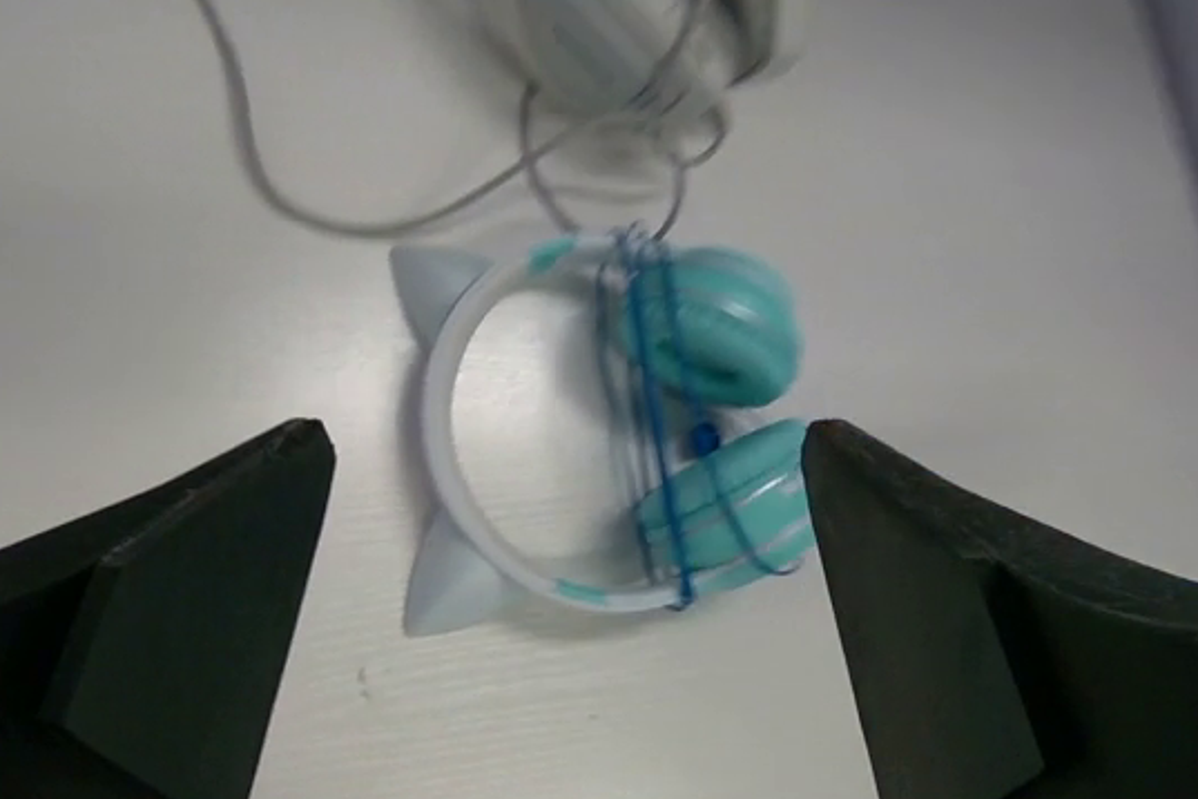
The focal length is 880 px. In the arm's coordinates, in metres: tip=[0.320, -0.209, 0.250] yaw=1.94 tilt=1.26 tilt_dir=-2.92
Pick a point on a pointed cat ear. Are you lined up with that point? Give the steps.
Pointed cat ear: at (429, 277)
Going straight down, the gripper lands at: (341, 559)
Offset right in the picture ≈ 0.029 m
Offset up in the picture ≈ 0.130 m
Picture right, in the arm's axes = (cos(yaw), sin(yaw)) = (cos(1.94), sin(1.94)) = (-0.361, 0.933)
Picture up, in the arm's axes = (-sin(yaw), cos(yaw)) = (-0.933, -0.361)
Move = offset right × picture right + offset up × picture up = 0.029 × (-0.361, 0.933) + 0.130 × (-0.933, -0.361) = (-0.132, -0.020) m
New position = tip + move = (0.320, -0.209) + (-0.132, -0.020) = (0.188, -0.229) m
Length of the move = √((-0.132)² + (-0.020)²) = 0.134 m
Lined up (within 0.02 m)? 0.134 ≥ 0.02, so no
